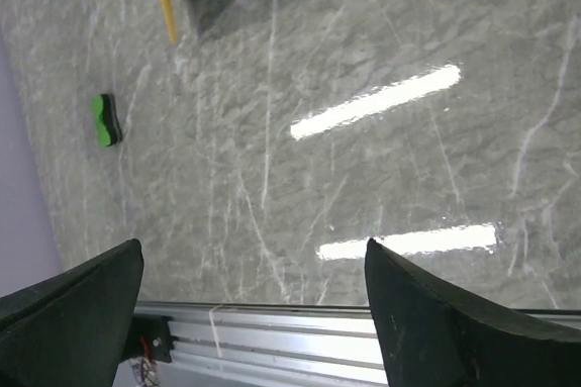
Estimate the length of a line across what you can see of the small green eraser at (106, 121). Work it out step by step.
Physical size ≈ 7.2 cm
Endpoints: (101, 94), (111, 144)
Size in the image = √((111 - 101)² + (144 - 94)²) = 51 px
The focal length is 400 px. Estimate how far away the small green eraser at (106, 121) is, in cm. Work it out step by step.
Distance from the camera = focal length · physical size / size in the image = 400 · 7.2 / 51 = 56.5 cm
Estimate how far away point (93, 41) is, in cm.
58.1
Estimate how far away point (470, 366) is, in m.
0.072
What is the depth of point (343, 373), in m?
0.384
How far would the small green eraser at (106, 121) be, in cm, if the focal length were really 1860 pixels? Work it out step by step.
Distance from the camera = focal length · physical size / size in the image = 1860 · 7.2 / 51 = 262.6 cm
